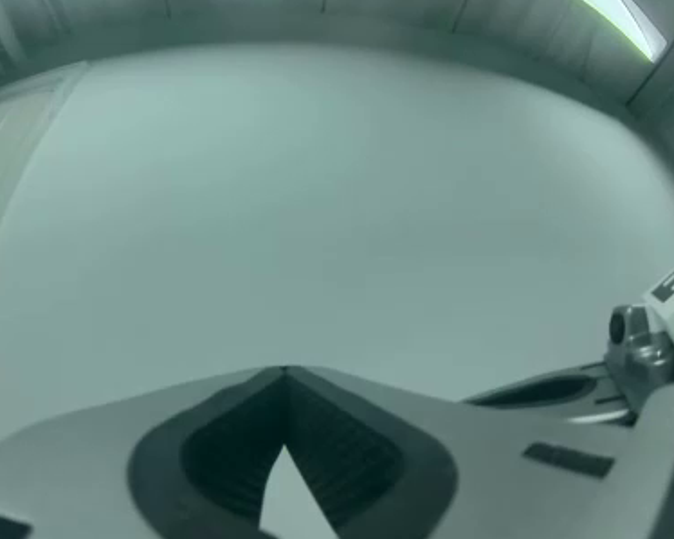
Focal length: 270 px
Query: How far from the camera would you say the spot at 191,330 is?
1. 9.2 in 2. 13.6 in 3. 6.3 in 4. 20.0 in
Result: 2.
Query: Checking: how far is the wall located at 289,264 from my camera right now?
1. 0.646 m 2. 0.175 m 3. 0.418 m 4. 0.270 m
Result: 3.
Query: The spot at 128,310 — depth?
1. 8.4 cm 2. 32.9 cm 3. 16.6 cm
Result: 2.
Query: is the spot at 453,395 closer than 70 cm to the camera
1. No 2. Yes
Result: 2.
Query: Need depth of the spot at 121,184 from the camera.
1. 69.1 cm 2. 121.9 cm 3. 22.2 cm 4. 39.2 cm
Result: 4.
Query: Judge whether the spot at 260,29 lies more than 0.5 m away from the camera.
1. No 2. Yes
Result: 2.
